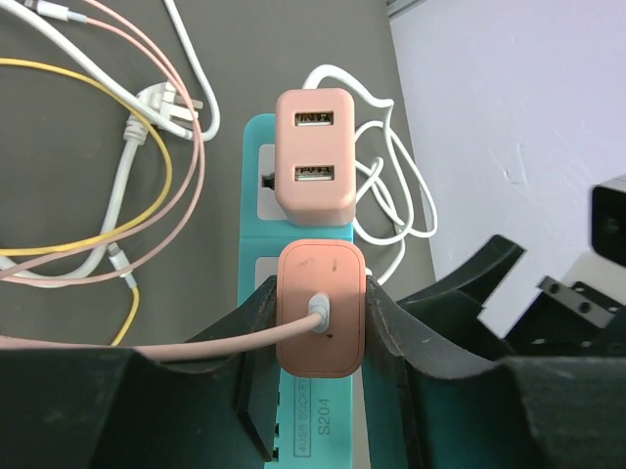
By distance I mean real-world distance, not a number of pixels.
(1) How much is the distance from the spot at <351, 30> to the spot at <424, 302>? Reply in plain English.
Solution: Straight-line distance, the spot at <351, 30> to the spot at <424, 302>: 42.2 cm.
(2) How much is the distance from the spot at <232, 449> to the spot at <21, 260>? Reply in plain English.
Solution: Straight-line distance, the spot at <232, 449> to the spot at <21, 260>: 18.5 cm.
(3) How much is the distance from the spot at <263, 276> to the spot at <381, 40>? Reply in plain English.
Solution: Straight-line distance, the spot at <263, 276> to the spot at <381, 40>: 53.6 cm.
(4) What's the depth to the spot at <232, 449>? Answer in a sentence.
Solution: Seen from the camera, the spot at <232, 449> lies at a depth of 7.3 cm.
(5) Is the spot at <21, 260> nearer than 10 cm to the camera or not? Reply YES or NO.
Solution: NO
(6) From where this photo was taken, how far away is the spot at <367, 85>? Answer in a sentence.
Solution: Along the camera's viewing axis, the spot at <367, 85> is 50.9 cm out.
